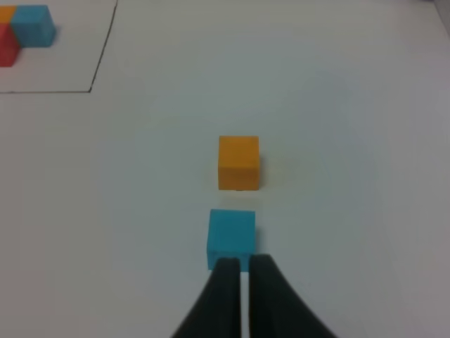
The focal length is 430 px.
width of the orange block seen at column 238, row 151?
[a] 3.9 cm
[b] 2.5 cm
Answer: [a] 3.9 cm
